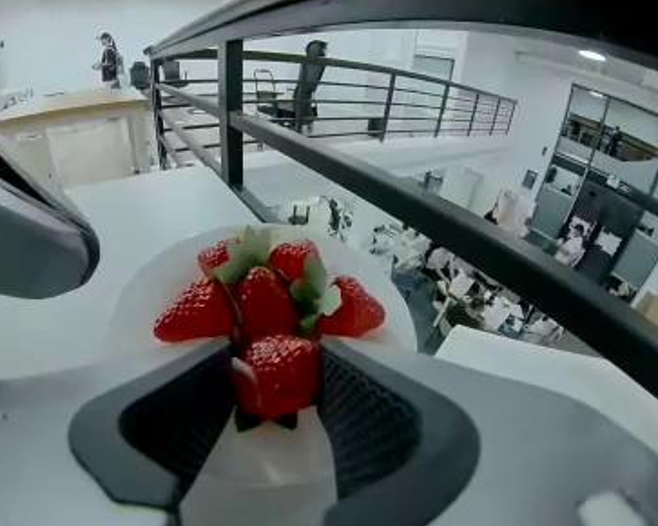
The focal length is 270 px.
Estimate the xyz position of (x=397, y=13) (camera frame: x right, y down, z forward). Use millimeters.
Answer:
(67, -199, 169)

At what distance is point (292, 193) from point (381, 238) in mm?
2440

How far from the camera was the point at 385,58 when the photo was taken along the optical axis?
4.421m

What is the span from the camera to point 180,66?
198.66 inches

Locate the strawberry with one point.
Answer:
[276, 376]

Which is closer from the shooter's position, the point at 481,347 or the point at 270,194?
the point at 481,347

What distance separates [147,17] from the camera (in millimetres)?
3912

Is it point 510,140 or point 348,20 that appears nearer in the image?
point 348,20

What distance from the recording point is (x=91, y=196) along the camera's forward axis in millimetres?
218

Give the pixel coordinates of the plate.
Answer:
(135,289)

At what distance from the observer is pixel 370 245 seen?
14.886ft

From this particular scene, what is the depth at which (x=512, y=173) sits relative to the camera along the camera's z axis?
634.2 centimetres

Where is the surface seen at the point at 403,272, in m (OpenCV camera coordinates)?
(1.497, 0.219, 5.616)

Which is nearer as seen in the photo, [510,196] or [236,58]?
[236,58]

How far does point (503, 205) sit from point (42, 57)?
39.035 ft

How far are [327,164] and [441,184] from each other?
8108 millimetres

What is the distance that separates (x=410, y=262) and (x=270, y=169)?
13.412 ft

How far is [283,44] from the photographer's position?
5.318 m

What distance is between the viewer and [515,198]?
626.3 centimetres
